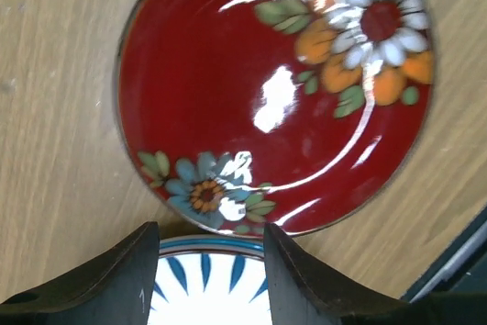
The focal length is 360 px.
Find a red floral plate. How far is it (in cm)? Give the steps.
Position in the image: (275, 79)
Opposite edges: (118, 98), (429, 98)
Size in the image = 429 - 118 = 311 px
Actual size ≈ 15.5 cm
Distance from the camera = focal length × actual size / size in the image = 360 × 15.5 / 311 = 17.9 cm
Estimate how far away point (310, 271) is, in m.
0.093
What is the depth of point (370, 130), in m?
0.195
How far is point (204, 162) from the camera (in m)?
0.200
